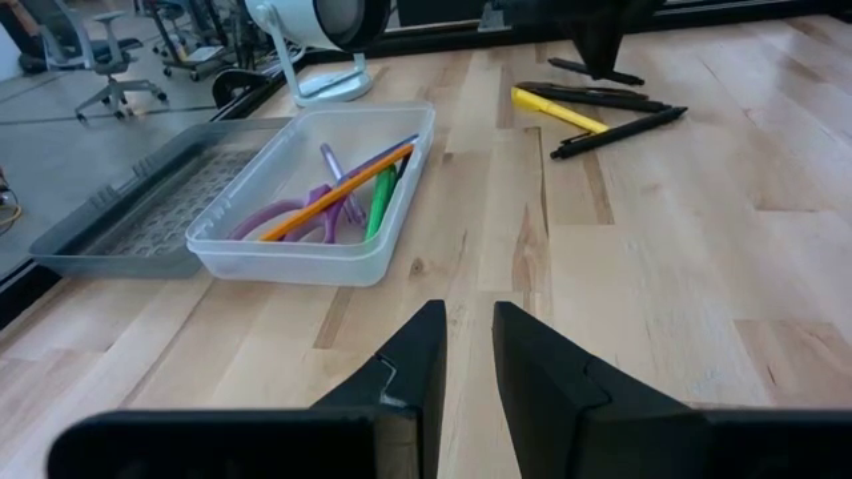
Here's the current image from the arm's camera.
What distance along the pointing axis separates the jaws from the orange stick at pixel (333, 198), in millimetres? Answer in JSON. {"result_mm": 206}
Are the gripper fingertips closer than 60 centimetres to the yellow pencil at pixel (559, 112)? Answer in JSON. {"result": true}
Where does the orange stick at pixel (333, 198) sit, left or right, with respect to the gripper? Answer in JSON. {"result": "left"}
